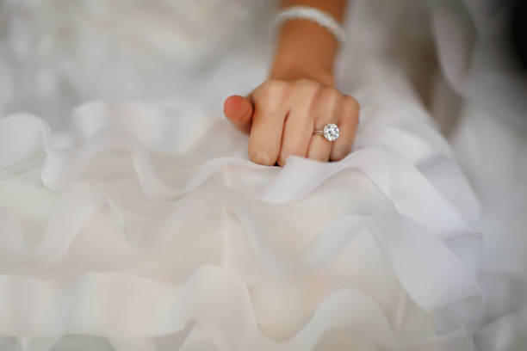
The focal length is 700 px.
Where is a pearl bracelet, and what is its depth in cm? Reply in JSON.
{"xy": [313, 17], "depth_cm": 65.4}
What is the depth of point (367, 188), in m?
0.483
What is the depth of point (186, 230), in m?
0.475
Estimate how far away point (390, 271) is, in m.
0.457
